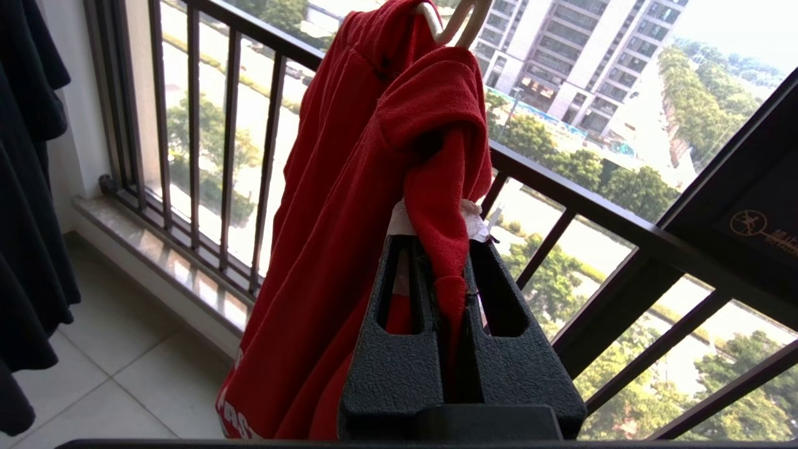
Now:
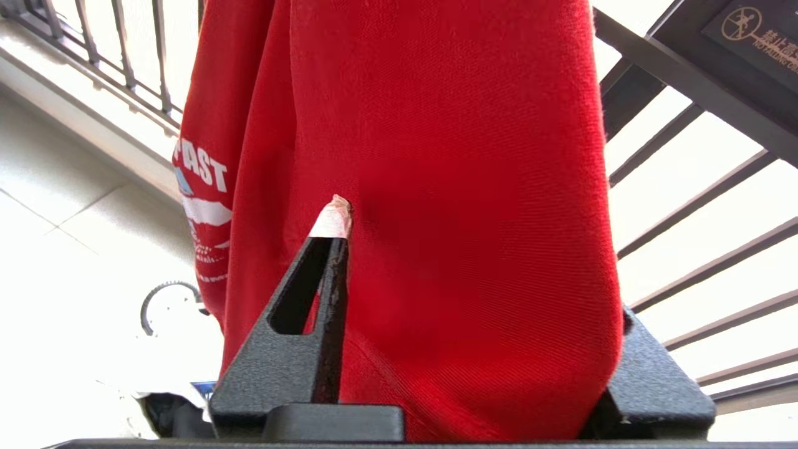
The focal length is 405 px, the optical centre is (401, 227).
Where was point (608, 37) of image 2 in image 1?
[619, 231]
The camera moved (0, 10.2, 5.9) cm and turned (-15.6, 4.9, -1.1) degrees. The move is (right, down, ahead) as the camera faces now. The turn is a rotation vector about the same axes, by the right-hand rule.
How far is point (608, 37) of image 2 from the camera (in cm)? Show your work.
Same point in image 1: (619, 231)
Lens distortion: small
With the camera's turn undone = (619, 231) rotated by (15.6, -4.9, 1.1) degrees = (583, 124)
Parallax in y = 124 - 37 = 87 px
Pixels from centre = 124 - 227 = -103 px
Depth = (focal length × move down - pixels from centre × move ahead) / parallax = (405 × 10.2 - (-103) × 5.9) / 87 = (4131 - (-607.7)) / 87 = 4738.7 / 87 = 54.5 cm
